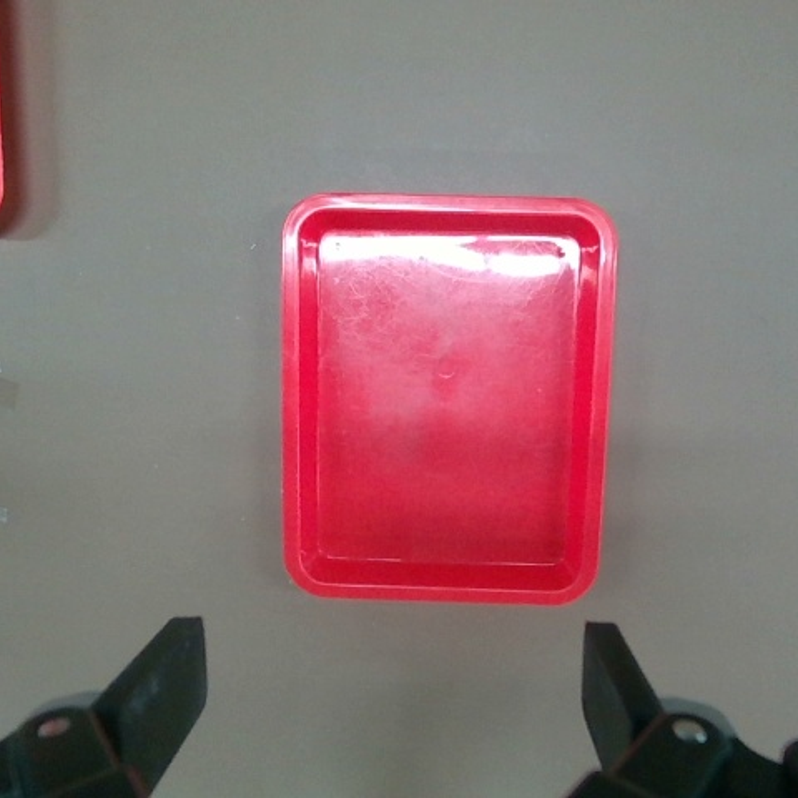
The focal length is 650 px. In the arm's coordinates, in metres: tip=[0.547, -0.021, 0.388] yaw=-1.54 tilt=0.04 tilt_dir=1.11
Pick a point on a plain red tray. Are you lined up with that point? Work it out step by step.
Plain red tray: pixel (449, 418)
Where the gripper would land: (440, 426)
Gap right in the picture ≈ 0.008 m
Gap up in the picture ≈ 0.007 m
Picture right, in the arm's axes = (cos(yaw), sin(yaw)) = (cos(-1.54), sin(-1.54)) = (0.031, -1.000)
Picture up, in the arm's axes = (-sin(yaw), cos(yaw)) = (1.000, 0.031)
Move = gap right × picture right + gap up × picture up = 0.008 × (0.031, -1.000) + 0.007 × (1.000, 0.031) = (0.007, -0.008) m
Goal = tip + move = (0.547, -0.021) + (0.007, -0.008) = (0.554, -0.029) m
Distance to move = √(0.007² + (-0.008)²) = 0.011 m
Lined up (within 0.02 m)? 0.011 < 0.02, so yes
